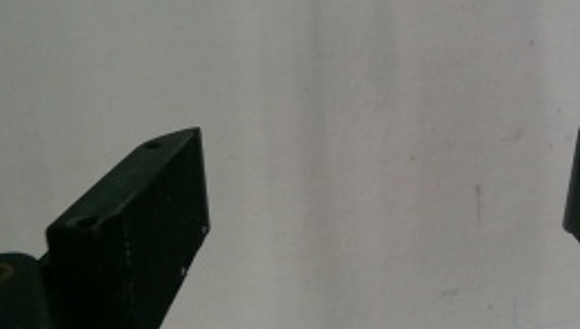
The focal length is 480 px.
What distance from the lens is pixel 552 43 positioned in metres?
0.173

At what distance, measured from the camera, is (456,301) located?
19.4 cm

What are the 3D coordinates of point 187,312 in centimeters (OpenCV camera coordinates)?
(-3.9, 5.7, 19.7)

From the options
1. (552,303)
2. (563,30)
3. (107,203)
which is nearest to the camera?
(107,203)

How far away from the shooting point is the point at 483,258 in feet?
0.626

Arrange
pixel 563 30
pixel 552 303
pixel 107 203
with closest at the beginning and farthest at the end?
pixel 107 203
pixel 563 30
pixel 552 303

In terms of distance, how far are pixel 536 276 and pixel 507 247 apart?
0.060 feet

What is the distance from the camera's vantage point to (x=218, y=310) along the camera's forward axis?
0.645 ft

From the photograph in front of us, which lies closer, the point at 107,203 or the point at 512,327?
the point at 107,203

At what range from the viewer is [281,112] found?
18.1cm

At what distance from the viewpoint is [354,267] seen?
19.2 centimetres

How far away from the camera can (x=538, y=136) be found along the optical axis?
0.180m

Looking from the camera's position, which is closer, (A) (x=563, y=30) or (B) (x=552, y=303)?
(A) (x=563, y=30)

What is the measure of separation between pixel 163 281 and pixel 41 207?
0.418ft

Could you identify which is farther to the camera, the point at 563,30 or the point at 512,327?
the point at 512,327

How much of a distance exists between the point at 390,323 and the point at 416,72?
101 mm

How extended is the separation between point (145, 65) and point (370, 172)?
9.1 centimetres

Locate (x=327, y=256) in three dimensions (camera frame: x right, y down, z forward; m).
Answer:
(0.015, 0.036, 0.192)

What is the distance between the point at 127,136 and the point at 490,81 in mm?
137

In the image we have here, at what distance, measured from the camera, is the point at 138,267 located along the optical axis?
2.93 inches

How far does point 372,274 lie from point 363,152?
49 mm

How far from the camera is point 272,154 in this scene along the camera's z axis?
184 millimetres

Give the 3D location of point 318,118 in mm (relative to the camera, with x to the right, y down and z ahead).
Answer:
(11, -17, 181)
